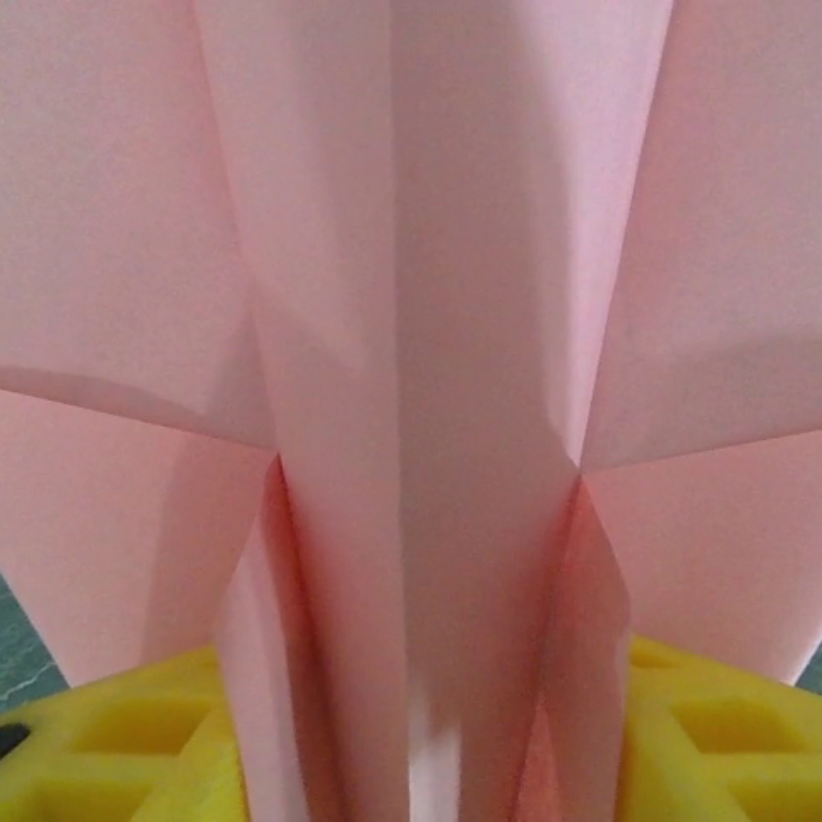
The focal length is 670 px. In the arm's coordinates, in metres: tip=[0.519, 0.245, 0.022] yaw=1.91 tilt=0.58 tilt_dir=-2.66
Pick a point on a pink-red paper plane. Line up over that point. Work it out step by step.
Pink-red paper plane: pixel (430, 309)
Spot straight below the gripper: (439, 657)
Offset right in the picture ~ 0.003 m
Offset up in the picture ~ 0.040 m
Picture right, in the arm's axes = (cos(yaw), sin(yaw)) = (cos(1.91), sin(1.91)) = (-0.333, 0.943)
Picture up, in the arm's axes = (-sin(yaw), cos(yaw)) = (-0.943, -0.333)
Move = offset right * picture right + offset up * picture up = 0.003 * (-0.333, 0.943) + 0.040 * (-0.943, -0.333) = (-0.039, -0.010) m
Goal = tip + move = (0.519, 0.245) + (-0.039, -0.010) = (0.480, 0.235) m
Distance to move = sqrt((-0.039)**2 + (-0.010)**2) = 0.040 m
Lined up already (within 0.02 m)? 0.040 >= 0.02, so no
